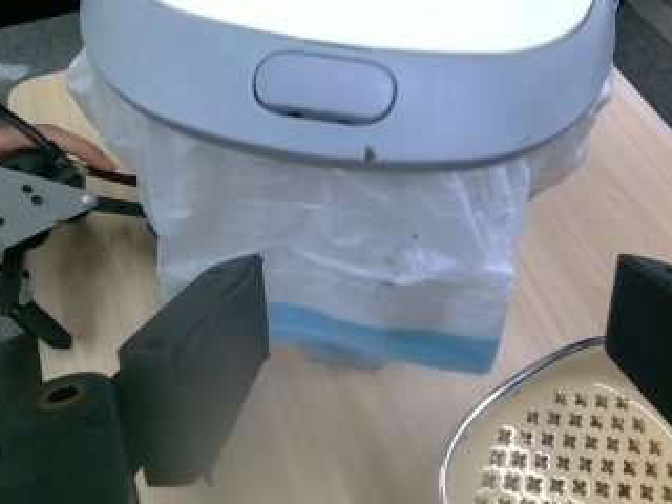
What size is the oval grey button along its longest edge in inches? Reply in plain English. -> The maximum extent of the oval grey button is roughly 1.6 inches.
